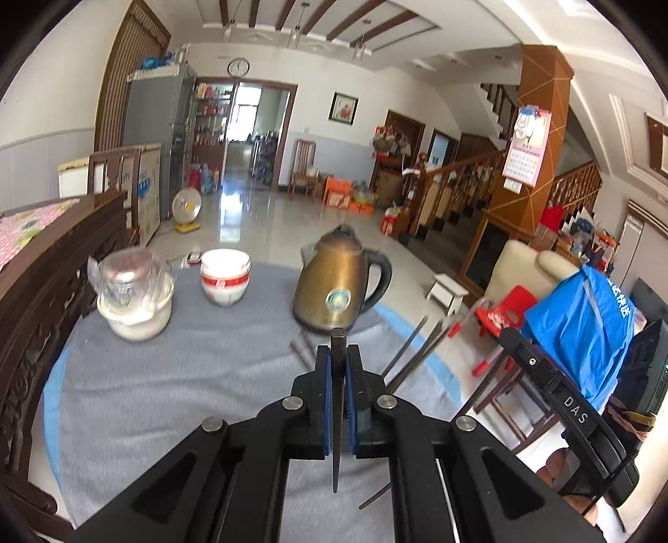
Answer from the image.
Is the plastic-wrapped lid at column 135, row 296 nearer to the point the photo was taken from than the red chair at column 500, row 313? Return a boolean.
True
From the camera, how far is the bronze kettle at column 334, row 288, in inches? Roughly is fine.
20 in
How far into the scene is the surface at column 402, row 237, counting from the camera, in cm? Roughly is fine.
323 cm
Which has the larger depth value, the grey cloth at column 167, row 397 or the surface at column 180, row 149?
The surface at column 180, row 149
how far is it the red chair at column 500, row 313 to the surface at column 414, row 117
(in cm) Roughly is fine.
468 cm
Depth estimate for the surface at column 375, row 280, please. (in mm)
2215 mm
